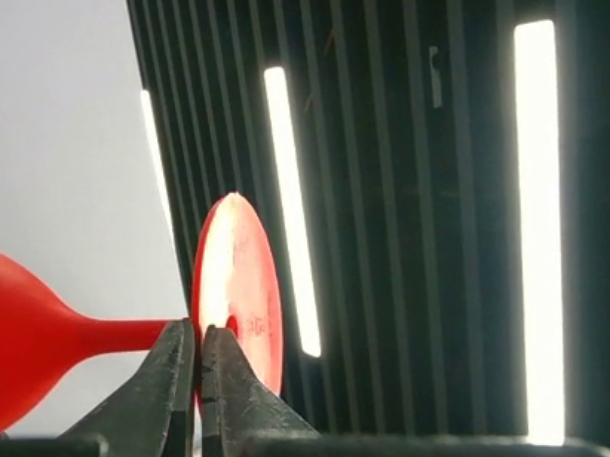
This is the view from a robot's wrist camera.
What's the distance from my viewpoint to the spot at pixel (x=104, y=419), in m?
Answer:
0.08 meters
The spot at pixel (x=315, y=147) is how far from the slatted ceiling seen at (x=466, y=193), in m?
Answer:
0.64 meters
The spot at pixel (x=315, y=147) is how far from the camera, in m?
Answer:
2.40 meters
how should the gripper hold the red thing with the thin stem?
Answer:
gently, by the thin stem
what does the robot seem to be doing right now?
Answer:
holding a red stemmed object
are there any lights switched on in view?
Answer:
yes, long bright ones overhead
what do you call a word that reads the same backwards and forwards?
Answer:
a palindrome
